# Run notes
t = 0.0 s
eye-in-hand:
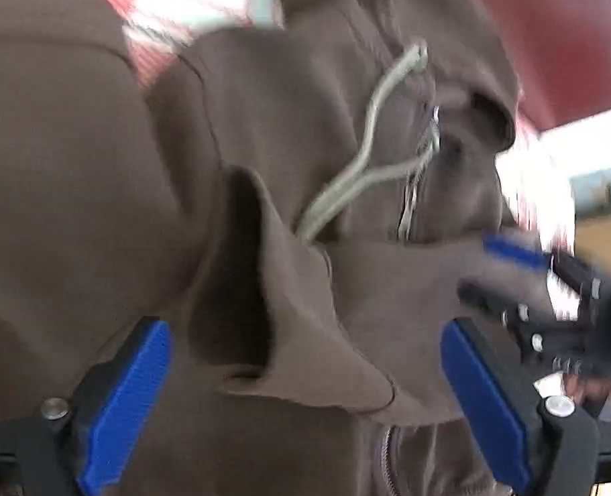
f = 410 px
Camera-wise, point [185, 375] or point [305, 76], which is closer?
Point [185, 375]
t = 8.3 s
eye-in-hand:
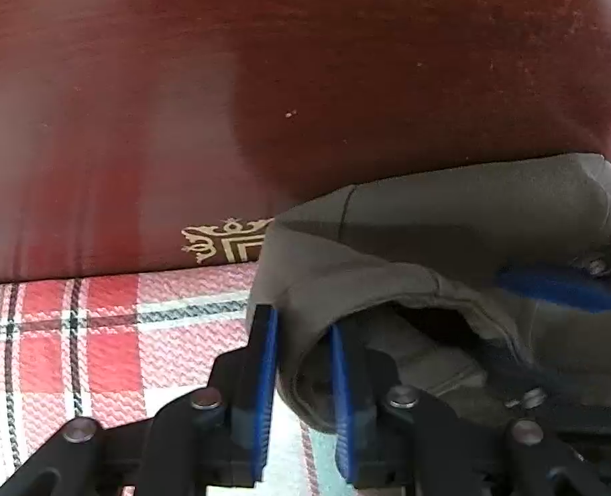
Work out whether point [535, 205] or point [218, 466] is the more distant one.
Point [535, 205]
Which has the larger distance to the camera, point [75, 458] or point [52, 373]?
Point [52, 373]
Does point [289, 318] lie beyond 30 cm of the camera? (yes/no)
No
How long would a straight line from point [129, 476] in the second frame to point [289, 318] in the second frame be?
6.7 cm
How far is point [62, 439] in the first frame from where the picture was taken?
6.4 cm
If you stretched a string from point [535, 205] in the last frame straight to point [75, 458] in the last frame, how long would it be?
18.6 cm
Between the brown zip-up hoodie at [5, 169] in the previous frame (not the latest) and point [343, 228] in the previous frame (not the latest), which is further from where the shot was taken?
Point [343, 228] in the previous frame (not the latest)
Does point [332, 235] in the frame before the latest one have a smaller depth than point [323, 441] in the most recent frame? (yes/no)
No
